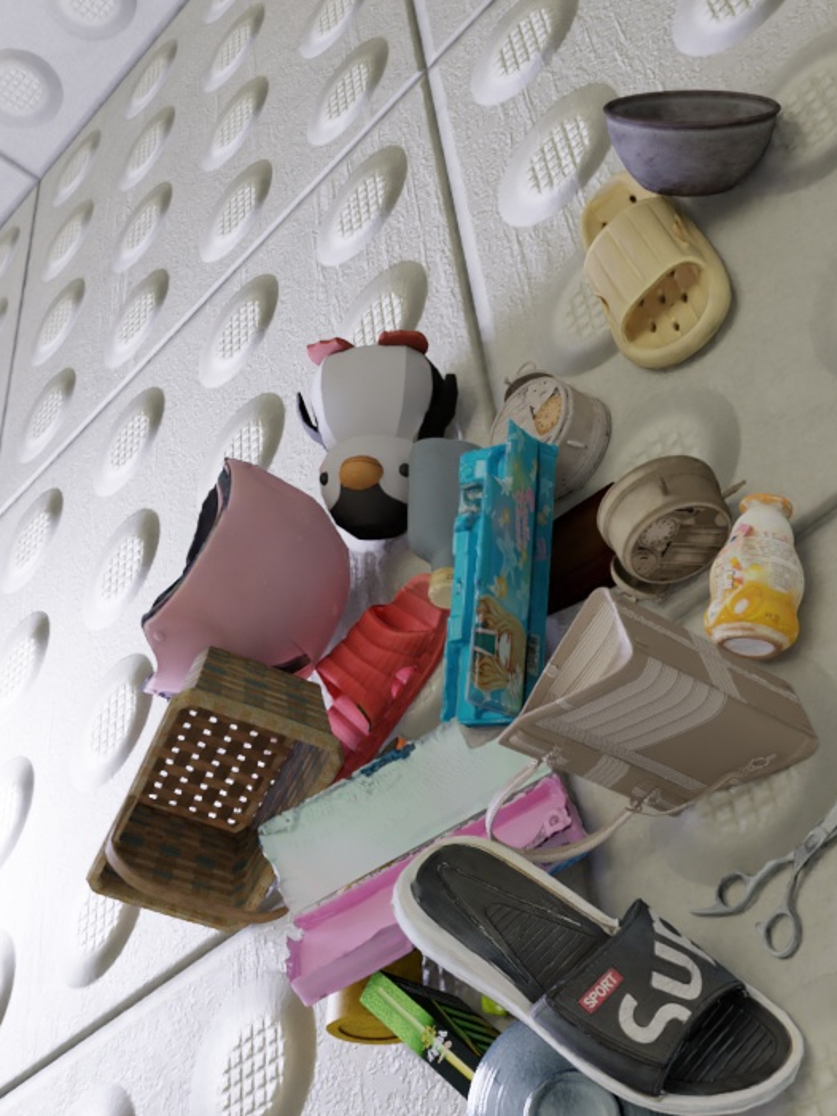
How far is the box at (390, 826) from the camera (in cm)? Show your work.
Endpoints: (286, 964), (572, 796)
Physical span ≈ 24.1 cm
Span in the image = √((572 − 286)² + (964 − 796)²) = 332 px
Focal length ≈ 1460 px
Depth = focal length × physical span ÷ span in the image = 1460 × 24.1 ÷ 332 = 106.0 cm
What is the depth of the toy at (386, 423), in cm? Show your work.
Endpoints: (386, 330), (386, 540)
Physical span ≈ 19.9 cm
Span in the image = 540 − 330 = 210 px
Depth = focal length × physical span ÷ span in the image = 1460 × 19.9 ÷ 210 = 138.4 cm
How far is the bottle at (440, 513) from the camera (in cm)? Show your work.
Endpoints: (460, 439), (433, 603)
Physical span ≈ 14.5 cm
Span in the image = √((460 − 433)² + (603 − 439)²) = 166 px
Depth = focal length × physical span ÷ span in the image = 1460 × 14.5 ÷ 166 = 127.5 cm
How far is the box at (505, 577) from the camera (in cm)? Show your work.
Endpoints: (513, 427), (495, 729)
Physical span ≈ 23.4 cm
Span in the image = √((513 − 495)² + (729 − 427)²) = 303 px
Depth = focal length × physical span ÷ span in the image = 1460 × 23.4 ÷ 303 = 112.8 cm
